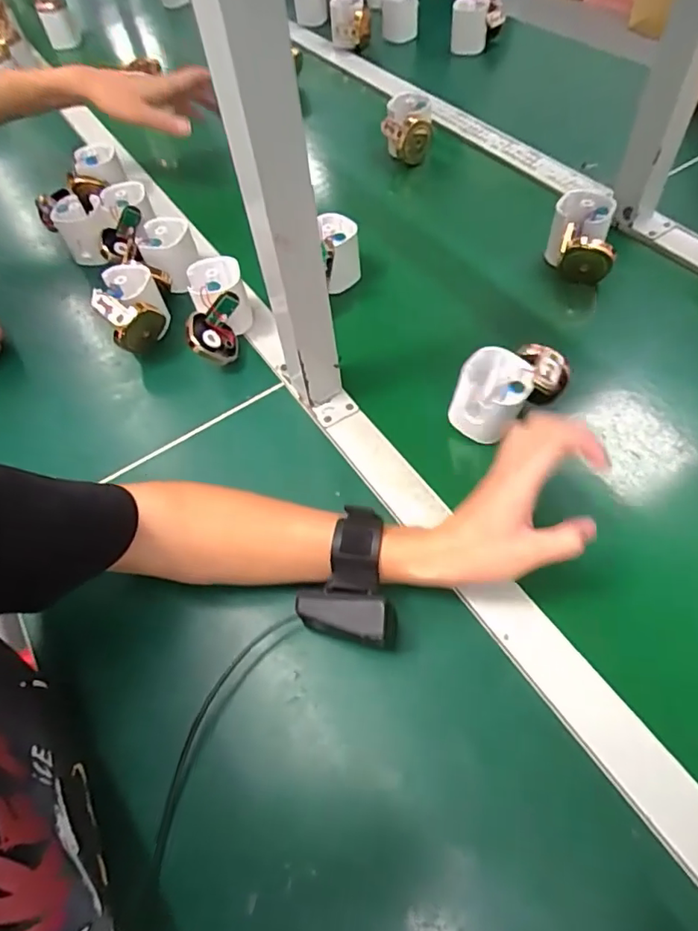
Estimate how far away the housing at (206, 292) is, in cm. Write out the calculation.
Edges: (215, 256), (238, 335)
Physical size ≈ 8.8 cm
Apparent size = √((238 − 215)² + (335 − 256)²) = 82 px
Focal length ≈ 550 px
Distance = focal length × physical size ÷ apparent size = 550 × 8.8 ÷ 82 = 59.0 cm
